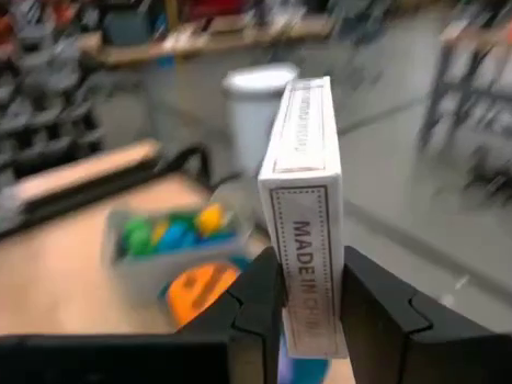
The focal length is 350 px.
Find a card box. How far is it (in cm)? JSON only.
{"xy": [303, 198], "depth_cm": 7.9}
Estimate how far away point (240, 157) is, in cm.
242.3
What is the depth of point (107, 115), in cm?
331.4
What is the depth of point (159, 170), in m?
0.744
